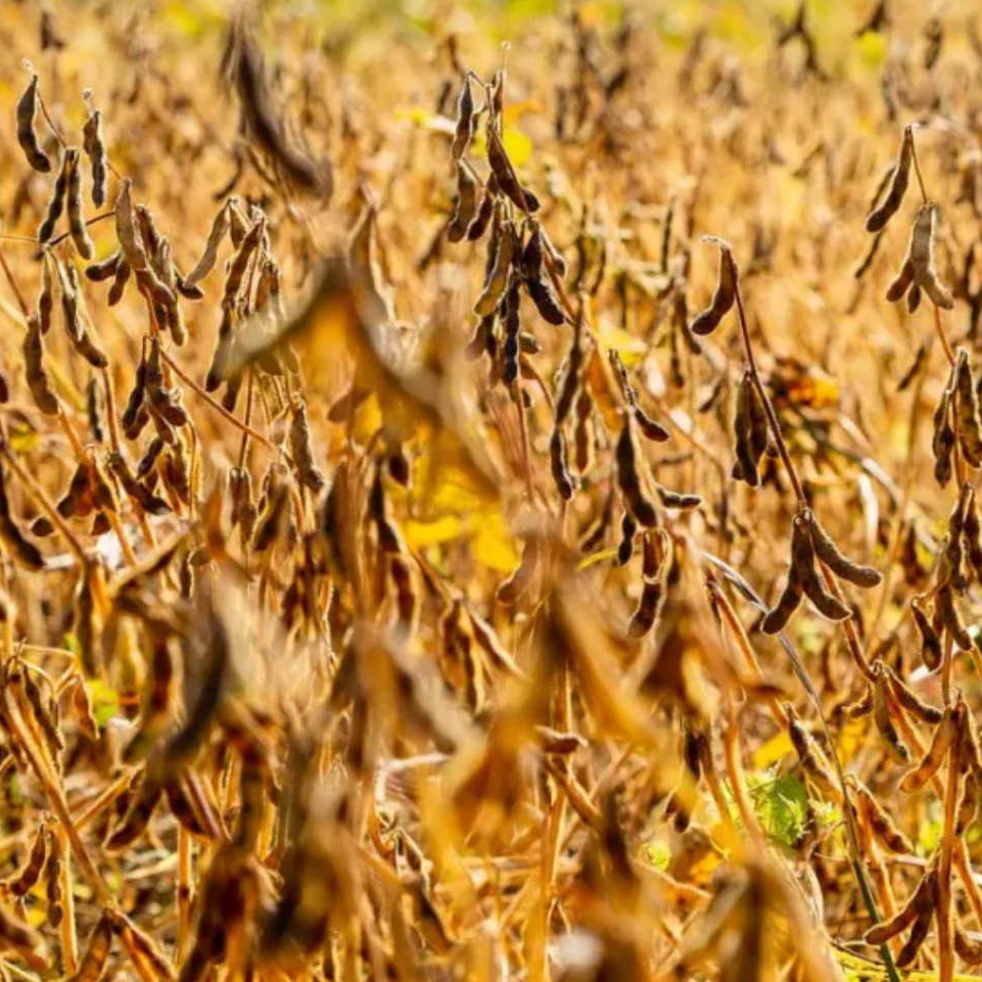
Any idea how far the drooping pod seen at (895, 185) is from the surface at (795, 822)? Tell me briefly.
Around 23.4 centimetres, point to point.

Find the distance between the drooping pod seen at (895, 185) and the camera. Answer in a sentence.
I'd estimate 96.2 centimetres.

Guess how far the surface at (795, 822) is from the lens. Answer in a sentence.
It's about 97.9 centimetres away.

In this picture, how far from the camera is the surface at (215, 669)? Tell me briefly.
Maybe 70.8 centimetres.

